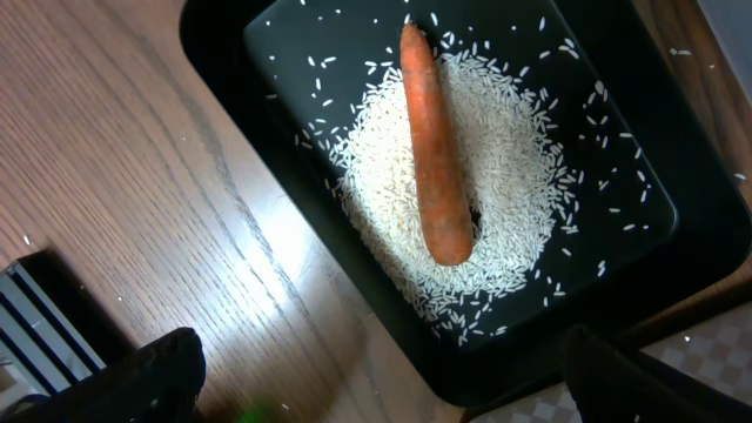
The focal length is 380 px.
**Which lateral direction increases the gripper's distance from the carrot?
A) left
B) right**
A

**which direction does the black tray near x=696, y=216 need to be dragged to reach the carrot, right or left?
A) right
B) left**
B

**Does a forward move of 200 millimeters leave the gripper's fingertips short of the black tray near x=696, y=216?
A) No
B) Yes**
A

